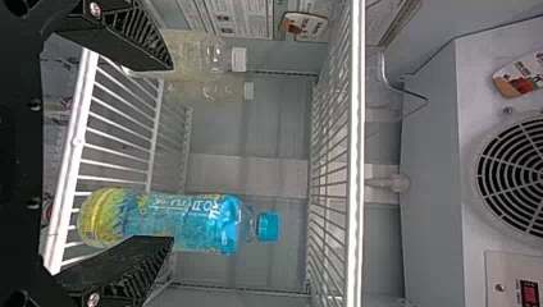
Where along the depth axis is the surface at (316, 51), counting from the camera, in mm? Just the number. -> 521
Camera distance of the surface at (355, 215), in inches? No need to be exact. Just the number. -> 10
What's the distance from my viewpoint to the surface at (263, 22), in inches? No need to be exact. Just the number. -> 17
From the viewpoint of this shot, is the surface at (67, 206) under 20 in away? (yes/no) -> yes
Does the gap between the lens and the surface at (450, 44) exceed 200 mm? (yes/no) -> yes
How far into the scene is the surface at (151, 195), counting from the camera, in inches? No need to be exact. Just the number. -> 12
